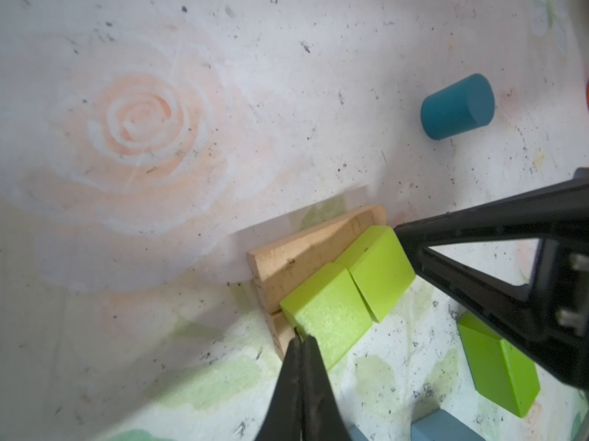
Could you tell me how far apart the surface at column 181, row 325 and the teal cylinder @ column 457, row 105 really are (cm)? 18.2 cm
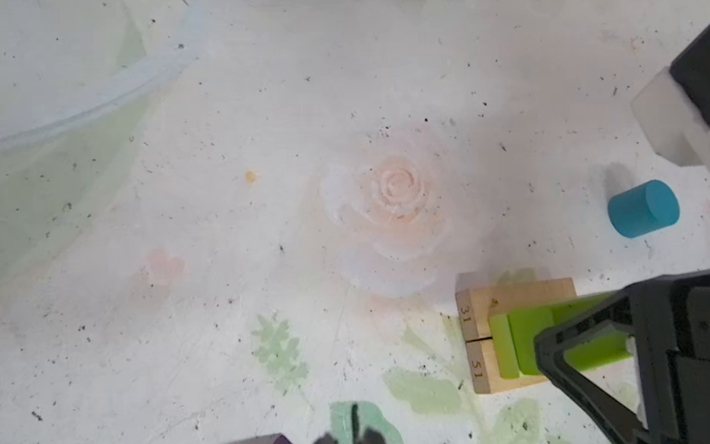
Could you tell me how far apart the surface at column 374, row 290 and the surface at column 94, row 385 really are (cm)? 13.5 cm
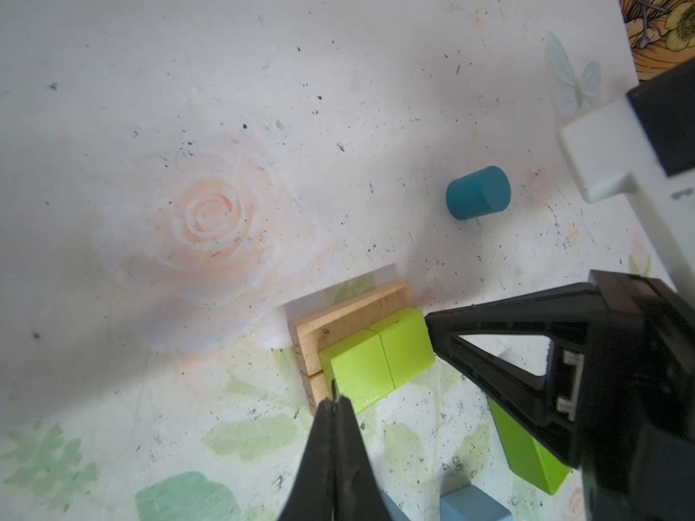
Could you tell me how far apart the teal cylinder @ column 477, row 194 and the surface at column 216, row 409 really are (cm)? 19.4 cm
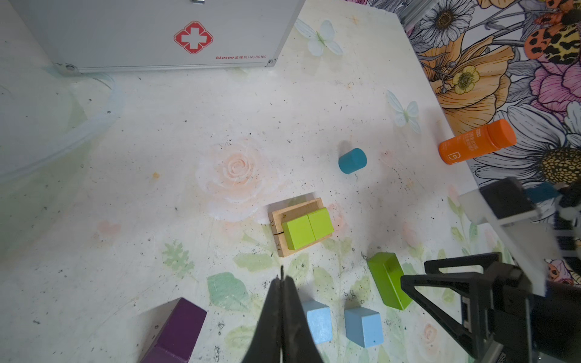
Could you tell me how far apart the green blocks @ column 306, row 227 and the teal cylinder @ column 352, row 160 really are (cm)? 12.5 cm
